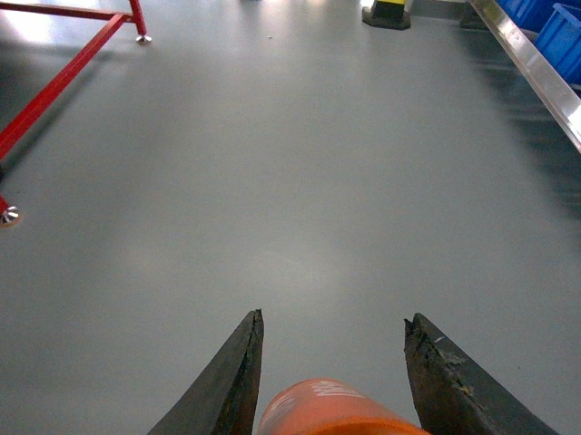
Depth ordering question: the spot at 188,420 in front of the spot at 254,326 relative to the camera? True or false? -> True
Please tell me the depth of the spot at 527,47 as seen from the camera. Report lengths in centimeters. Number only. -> 165
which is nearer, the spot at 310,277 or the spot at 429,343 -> spot at 429,343
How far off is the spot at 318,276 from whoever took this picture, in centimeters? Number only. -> 121
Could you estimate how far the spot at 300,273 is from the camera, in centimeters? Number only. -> 122
